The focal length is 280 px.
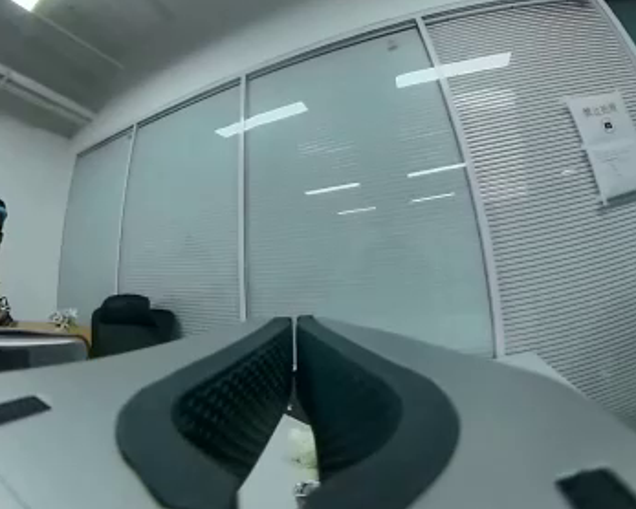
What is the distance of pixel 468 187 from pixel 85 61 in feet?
12.100

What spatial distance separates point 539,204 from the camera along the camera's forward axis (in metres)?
0.949

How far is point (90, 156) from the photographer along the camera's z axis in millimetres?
2030

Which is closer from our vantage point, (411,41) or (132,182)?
(411,41)

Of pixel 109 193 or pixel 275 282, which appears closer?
pixel 275 282

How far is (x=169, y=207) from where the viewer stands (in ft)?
5.208

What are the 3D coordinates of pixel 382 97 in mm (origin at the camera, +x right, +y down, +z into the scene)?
(325, -737, 1176)

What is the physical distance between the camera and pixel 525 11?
0.913 metres

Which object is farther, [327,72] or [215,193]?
[215,193]

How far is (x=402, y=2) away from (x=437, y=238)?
1.336 metres

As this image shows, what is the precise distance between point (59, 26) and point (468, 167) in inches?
122.12

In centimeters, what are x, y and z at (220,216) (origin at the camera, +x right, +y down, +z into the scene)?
(-52.9, -19.2, 144.8)

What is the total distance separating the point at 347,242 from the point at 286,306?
1.324 ft

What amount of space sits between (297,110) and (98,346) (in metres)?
1.719

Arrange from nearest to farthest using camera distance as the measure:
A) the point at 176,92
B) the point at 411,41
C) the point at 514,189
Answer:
the point at 514,189, the point at 411,41, the point at 176,92

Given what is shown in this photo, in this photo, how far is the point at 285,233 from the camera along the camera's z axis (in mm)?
1314

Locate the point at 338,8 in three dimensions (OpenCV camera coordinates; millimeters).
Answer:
(156, -1476, 1260)

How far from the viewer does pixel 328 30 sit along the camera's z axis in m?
1.273

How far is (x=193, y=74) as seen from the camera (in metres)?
1.617

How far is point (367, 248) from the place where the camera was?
118.3cm

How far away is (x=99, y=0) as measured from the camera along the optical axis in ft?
4.651

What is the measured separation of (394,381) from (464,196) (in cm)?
116.7

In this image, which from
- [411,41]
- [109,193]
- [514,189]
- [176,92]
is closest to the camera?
[514,189]
